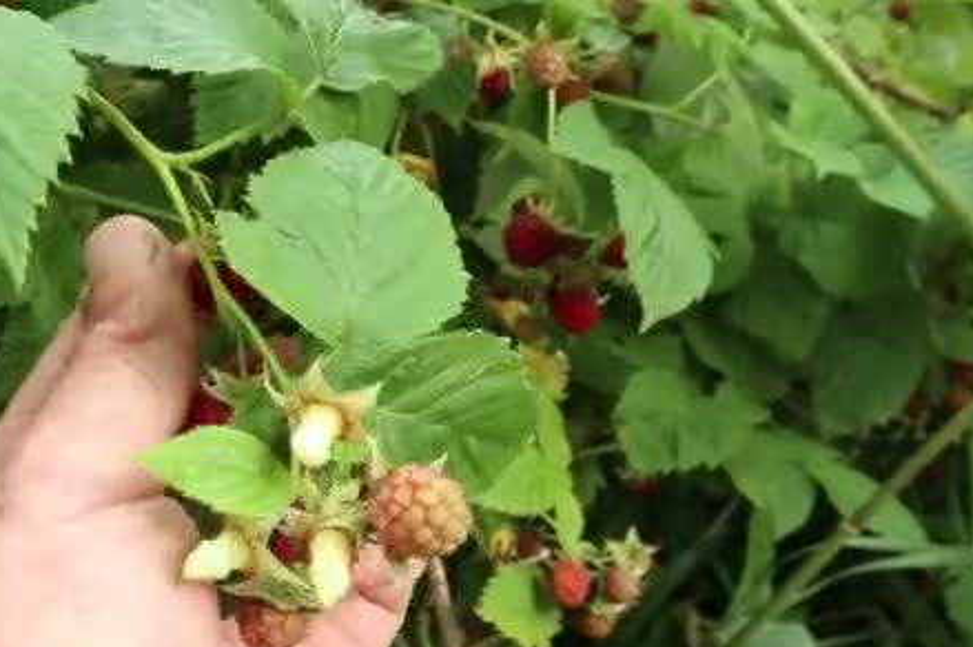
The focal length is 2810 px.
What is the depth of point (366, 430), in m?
0.511
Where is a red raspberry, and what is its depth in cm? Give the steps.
Pixel: (420, 512)
Edges: (371, 497), (468, 530)
Span in the image = √((468 - 371)² + (530 - 497)²) = 102 px
Actual span ≈ 1.8 cm
Depth = focal length · actual span / span in the image = 2810 · 1.8 / 102 = 49.6 cm
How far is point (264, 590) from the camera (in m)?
0.518
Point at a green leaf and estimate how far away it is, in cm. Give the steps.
Pixel: (349, 244)
Edges: (249, 200), (464, 298)
Span in the image = √((464 - 249)² + (298 - 200)²) = 236 px
Actual span ≈ 4.6 cm
Depth = focal length · actual span / span in the image = 2810 · 4.6 / 236 = 54.8 cm
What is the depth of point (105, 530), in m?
0.539
